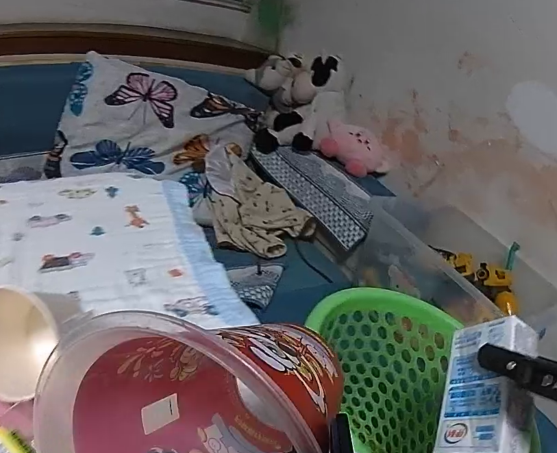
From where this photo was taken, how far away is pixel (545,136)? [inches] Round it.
About 33 in.

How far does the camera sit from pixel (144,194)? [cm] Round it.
About 53 cm.

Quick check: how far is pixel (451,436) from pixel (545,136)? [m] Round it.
About 0.86 m.

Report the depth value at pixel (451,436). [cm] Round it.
About 25 cm.

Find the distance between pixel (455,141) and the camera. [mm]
About 1059 mm.

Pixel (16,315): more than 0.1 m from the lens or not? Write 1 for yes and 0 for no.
1

